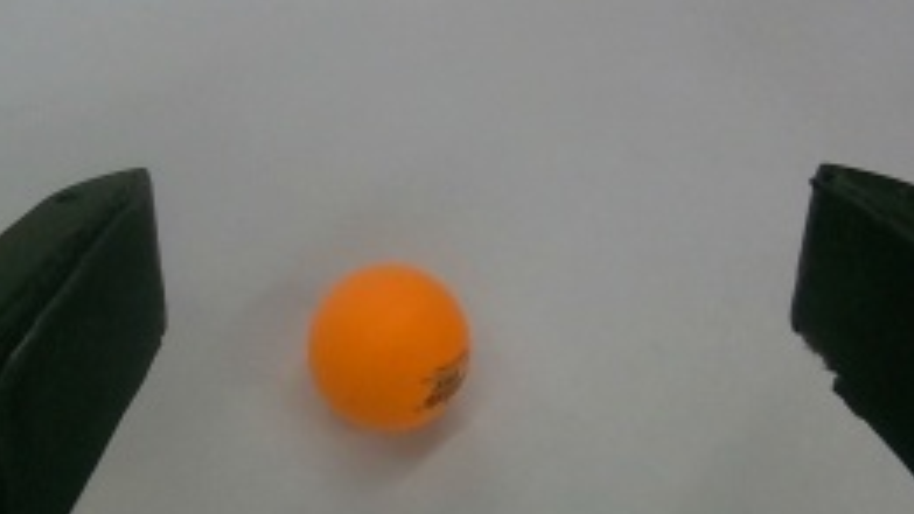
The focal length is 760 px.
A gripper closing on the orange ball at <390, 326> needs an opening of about 3.7 cm.
